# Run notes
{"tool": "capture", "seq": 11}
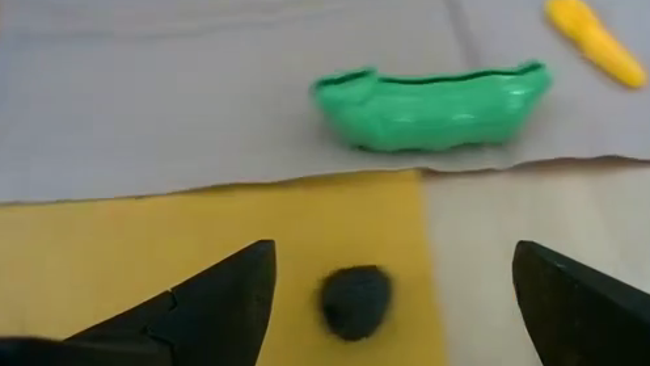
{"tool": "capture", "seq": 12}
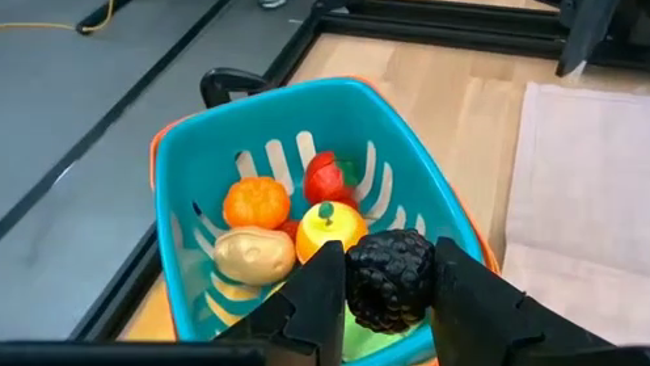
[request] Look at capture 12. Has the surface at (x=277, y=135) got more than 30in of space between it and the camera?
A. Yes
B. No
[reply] B
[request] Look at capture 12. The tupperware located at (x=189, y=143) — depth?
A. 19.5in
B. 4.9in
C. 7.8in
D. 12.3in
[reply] D
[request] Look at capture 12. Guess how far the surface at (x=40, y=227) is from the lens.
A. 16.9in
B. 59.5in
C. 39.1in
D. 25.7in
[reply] B
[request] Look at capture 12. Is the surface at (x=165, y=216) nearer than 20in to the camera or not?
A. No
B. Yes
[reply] B
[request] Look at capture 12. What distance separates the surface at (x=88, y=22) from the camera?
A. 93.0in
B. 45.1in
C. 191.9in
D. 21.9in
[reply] A
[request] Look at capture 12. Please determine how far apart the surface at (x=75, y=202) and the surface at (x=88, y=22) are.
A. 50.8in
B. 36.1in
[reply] A
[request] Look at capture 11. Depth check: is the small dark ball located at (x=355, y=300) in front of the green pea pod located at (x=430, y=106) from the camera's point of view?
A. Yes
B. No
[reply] A
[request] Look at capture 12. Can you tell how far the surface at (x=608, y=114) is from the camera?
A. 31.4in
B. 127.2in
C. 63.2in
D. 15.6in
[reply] D
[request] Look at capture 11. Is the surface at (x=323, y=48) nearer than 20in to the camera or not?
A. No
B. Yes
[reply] B
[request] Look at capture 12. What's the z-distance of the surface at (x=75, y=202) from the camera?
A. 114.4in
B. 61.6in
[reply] B
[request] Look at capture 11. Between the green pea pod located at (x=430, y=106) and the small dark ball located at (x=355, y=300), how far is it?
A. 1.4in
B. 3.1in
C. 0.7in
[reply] B
